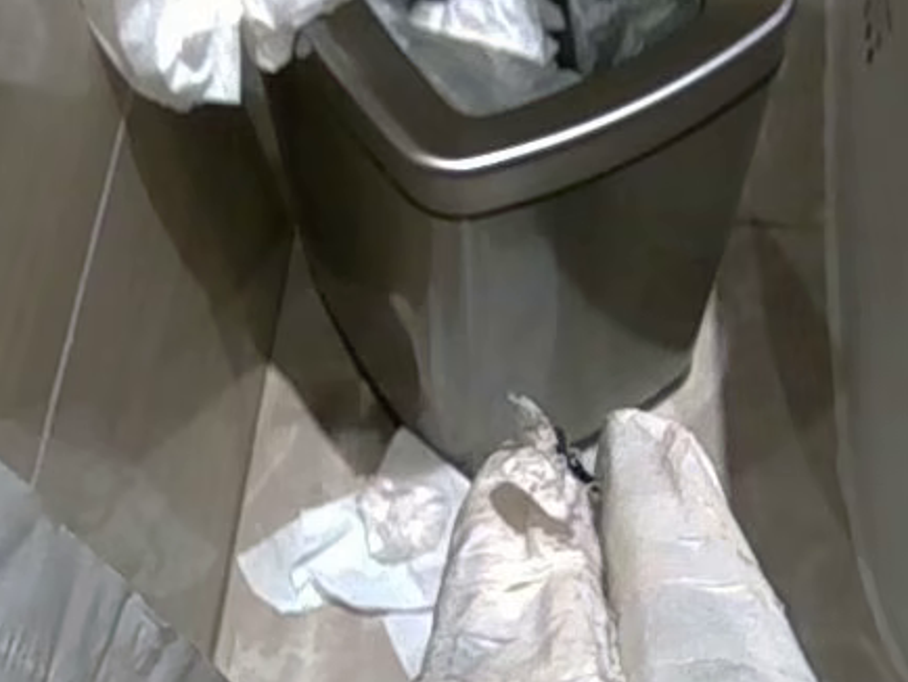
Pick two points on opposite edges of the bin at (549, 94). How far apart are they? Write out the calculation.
Physical size ≈ 21.3 cm
Opposite edges: (271, 132), (777, 63)
Size in pixels = √((777 − 271)² + (132 − 63)²) = 511 px
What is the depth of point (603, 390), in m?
0.723
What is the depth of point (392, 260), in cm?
58.8
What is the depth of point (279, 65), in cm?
54.8
